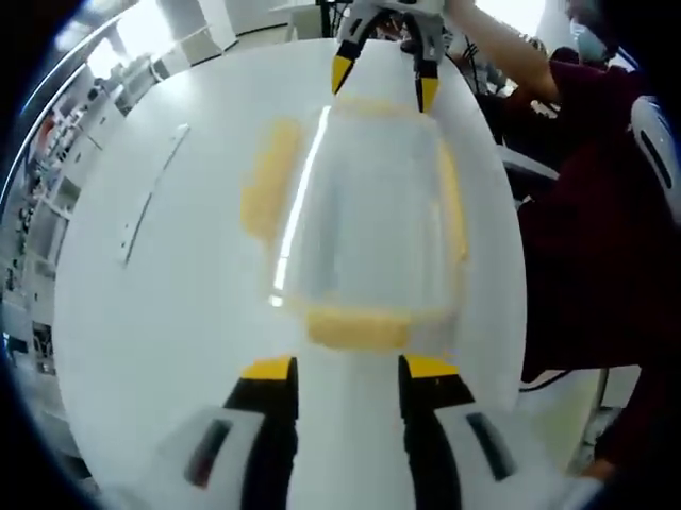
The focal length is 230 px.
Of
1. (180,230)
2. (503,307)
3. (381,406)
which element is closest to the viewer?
(381,406)

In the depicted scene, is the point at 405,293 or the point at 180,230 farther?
the point at 180,230

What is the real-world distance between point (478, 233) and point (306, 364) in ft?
0.780

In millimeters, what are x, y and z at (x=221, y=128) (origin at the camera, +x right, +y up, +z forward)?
(-218, 222, 306)

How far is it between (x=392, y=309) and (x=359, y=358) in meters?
0.057

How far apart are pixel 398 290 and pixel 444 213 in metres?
0.107

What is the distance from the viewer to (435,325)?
0.203 meters

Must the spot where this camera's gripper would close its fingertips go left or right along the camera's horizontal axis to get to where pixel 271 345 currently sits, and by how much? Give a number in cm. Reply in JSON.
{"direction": "left", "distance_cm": 7.0}

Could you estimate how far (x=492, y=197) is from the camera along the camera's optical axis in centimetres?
24.7

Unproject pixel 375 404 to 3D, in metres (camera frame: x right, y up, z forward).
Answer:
(0.029, -0.146, 0.180)

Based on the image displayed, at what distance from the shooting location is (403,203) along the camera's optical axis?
0.245 meters

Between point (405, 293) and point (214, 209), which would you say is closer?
point (405, 293)

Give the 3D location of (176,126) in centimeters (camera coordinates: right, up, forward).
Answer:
(-37.5, 28.2, 32.9)

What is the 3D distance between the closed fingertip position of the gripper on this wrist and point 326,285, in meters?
0.098

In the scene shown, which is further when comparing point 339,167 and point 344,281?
point 339,167

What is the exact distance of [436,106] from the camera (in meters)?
0.307

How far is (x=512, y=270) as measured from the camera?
0.216 metres

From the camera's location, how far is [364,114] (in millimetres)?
297

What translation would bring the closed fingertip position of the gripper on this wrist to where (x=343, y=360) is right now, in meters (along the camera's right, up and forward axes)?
(0.001, -0.051, 0.071)

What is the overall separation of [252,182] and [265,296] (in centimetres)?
14.2

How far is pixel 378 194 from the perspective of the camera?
24.9 cm

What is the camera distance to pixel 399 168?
10.28 inches

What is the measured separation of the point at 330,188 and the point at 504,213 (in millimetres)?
232

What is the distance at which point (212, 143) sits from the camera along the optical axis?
11.58 inches

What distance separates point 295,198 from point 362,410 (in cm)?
24.1

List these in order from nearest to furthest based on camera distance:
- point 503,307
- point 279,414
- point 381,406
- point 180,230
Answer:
point 279,414 → point 381,406 → point 503,307 → point 180,230

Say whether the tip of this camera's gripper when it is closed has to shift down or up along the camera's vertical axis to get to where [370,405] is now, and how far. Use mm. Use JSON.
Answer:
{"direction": "down", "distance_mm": 96}
